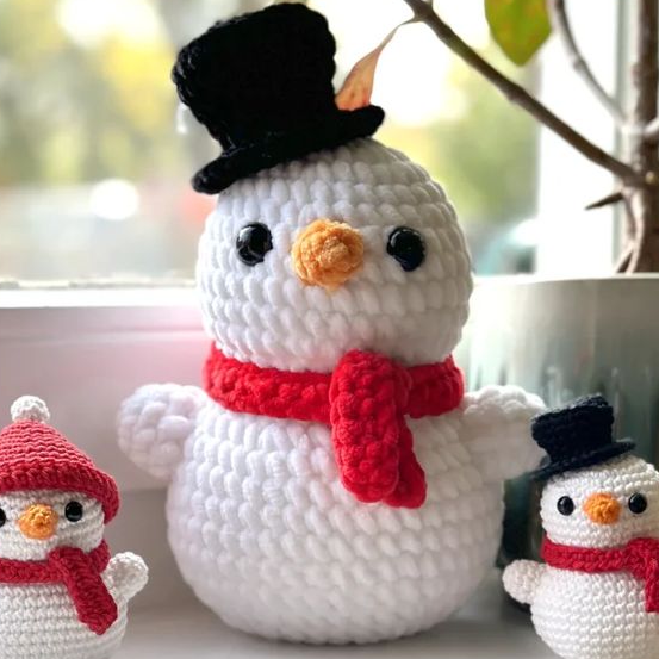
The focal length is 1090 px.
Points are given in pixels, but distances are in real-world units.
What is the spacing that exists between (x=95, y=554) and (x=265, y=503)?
85 mm

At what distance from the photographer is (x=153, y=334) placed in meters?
0.65

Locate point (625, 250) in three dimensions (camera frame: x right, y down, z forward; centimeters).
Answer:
(18, -5, 68)

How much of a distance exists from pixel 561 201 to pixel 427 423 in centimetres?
45

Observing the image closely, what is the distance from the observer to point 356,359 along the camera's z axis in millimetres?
513

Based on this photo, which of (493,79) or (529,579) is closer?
(529,579)

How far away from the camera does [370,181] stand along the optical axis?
0.54 metres

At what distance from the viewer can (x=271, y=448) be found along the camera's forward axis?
0.54 metres

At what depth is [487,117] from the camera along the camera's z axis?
0.99 meters

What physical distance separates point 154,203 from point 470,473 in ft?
1.43

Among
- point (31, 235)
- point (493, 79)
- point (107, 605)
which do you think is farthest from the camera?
point (31, 235)

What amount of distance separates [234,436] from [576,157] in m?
0.50

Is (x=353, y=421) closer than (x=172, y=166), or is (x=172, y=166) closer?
(x=353, y=421)

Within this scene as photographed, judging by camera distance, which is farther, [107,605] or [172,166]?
[172,166]

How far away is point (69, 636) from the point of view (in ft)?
1.57

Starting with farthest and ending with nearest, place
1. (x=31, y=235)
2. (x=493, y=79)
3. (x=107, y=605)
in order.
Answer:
1. (x=31, y=235)
2. (x=493, y=79)
3. (x=107, y=605)

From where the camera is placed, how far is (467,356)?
0.67 m

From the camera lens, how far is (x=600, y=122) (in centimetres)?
92

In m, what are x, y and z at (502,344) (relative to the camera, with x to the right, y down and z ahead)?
(0.10, 0.01, 0.64)

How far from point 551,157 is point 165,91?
333mm

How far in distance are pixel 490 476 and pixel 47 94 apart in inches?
21.8

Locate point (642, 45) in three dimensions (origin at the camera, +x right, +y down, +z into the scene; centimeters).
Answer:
(19, -17, 68)

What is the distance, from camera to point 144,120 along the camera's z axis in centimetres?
92
